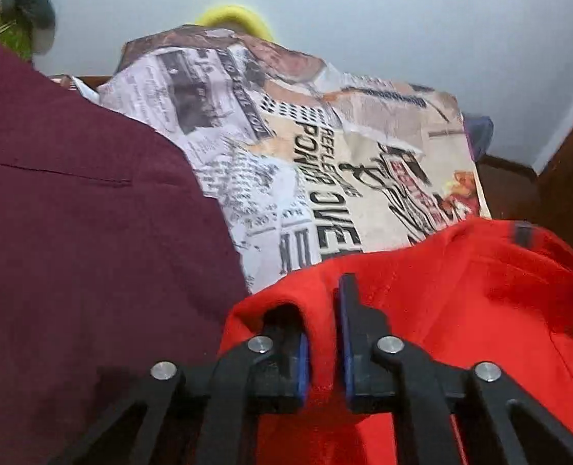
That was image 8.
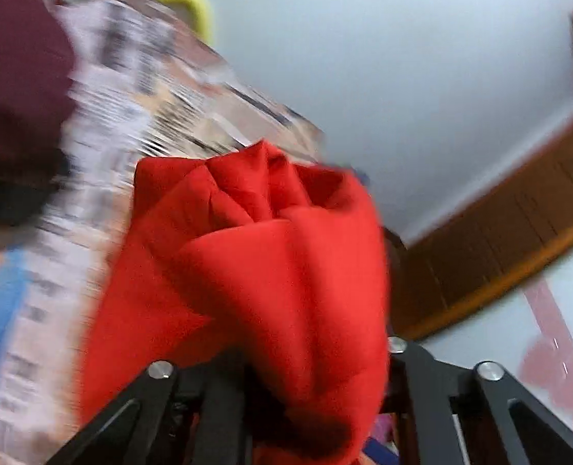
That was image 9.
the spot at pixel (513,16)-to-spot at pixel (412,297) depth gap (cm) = 96.2
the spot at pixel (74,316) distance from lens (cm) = 23.7
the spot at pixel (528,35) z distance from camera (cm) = 106.4
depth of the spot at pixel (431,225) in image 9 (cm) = 206.9
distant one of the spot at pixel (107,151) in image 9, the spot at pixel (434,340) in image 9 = spot at pixel (434,340) in image 9
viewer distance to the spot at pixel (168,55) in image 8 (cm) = 41.0
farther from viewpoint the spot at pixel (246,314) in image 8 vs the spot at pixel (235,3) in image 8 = spot at pixel (235,3) in image 8
